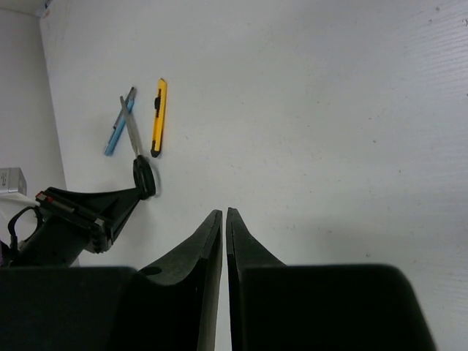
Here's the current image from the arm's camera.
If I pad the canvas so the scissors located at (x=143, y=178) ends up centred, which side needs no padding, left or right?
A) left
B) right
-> B)
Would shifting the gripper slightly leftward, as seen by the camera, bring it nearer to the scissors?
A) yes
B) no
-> A)
